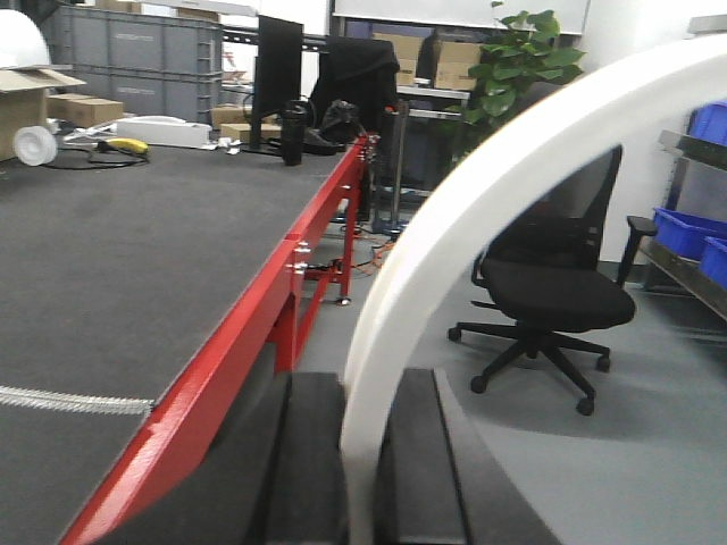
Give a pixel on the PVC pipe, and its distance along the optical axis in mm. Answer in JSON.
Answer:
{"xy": [443, 227], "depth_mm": 79}

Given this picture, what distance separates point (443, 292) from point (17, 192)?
1.49 meters

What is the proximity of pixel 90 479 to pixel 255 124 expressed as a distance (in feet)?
5.39

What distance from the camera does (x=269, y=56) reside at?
181.6 centimetres

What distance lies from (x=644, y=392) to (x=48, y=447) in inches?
84.69

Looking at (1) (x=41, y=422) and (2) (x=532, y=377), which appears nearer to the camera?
(1) (x=41, y=422)

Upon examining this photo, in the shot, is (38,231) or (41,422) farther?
(38,231)

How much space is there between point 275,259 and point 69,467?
23.35 inches

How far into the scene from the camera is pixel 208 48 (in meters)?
2.34

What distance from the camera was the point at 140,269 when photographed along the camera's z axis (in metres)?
0.97

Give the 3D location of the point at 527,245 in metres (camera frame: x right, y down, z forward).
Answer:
(0.702, -0.009, 2.270)

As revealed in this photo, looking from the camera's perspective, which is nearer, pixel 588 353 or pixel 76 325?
pixel 76 325

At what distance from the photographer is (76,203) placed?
1.29 metres

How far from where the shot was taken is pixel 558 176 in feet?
0.25

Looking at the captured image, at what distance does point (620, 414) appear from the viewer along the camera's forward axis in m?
2.00

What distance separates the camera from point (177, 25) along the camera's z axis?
7.374ft

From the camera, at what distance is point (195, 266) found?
3.303 ft

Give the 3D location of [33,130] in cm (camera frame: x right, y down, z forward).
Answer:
(-88.5, -32.7, 156.1)
